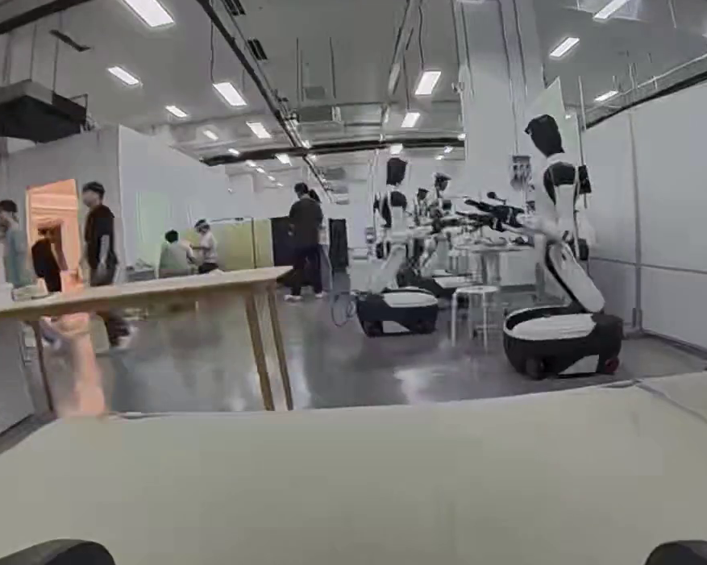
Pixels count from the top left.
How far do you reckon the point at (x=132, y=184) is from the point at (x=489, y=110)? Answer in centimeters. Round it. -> 546 centimeters.
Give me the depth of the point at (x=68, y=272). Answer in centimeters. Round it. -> 667 centimeters.
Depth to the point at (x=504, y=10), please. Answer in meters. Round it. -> 5.47 meters.
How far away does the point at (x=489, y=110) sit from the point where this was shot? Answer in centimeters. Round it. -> 570 centimeters.
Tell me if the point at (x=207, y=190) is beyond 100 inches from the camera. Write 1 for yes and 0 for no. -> 1
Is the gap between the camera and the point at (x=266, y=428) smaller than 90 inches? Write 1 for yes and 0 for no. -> 1
